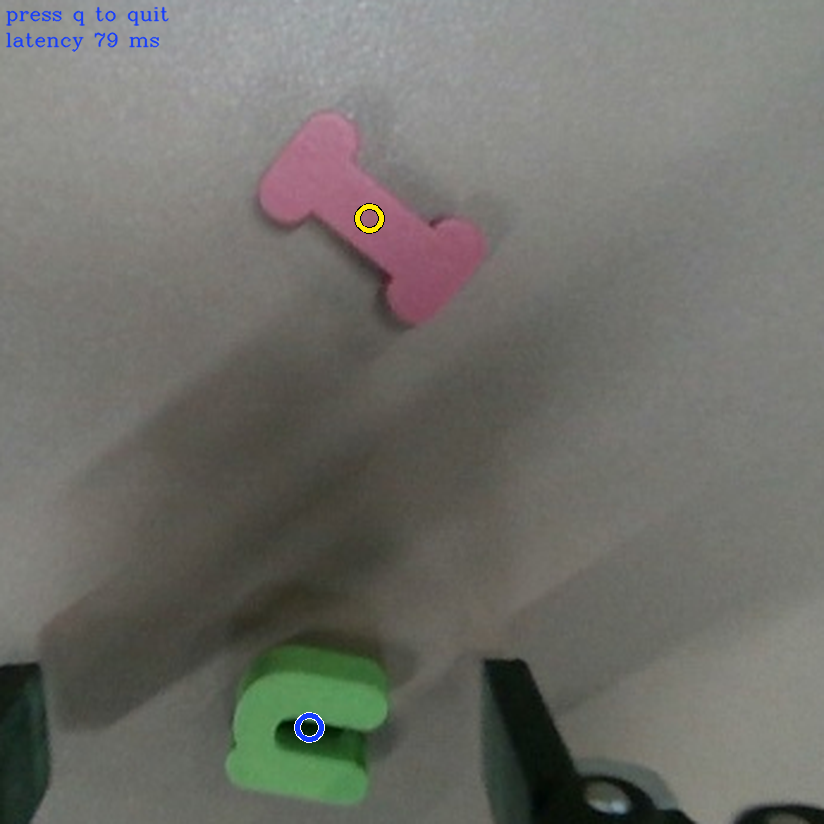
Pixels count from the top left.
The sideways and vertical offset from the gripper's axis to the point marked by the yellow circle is 2 centimeters right and 8 centimeters up.
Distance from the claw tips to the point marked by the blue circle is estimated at 1 centimeter.
